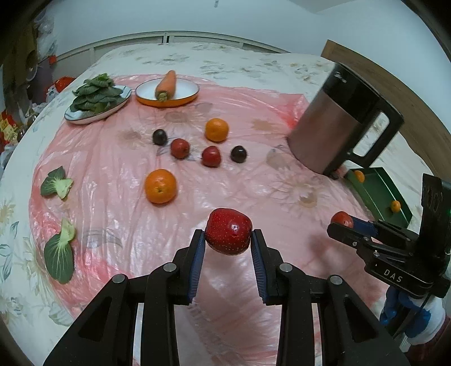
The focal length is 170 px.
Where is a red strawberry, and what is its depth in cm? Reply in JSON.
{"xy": [228, 235], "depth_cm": 11.0}
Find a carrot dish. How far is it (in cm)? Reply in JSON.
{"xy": [166, 91], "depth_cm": 32.4}
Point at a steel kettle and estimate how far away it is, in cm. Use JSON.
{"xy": [335, 120], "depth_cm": 26.2}
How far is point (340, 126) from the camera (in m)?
0.262
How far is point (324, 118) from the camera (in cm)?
27.8
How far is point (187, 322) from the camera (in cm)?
13.9
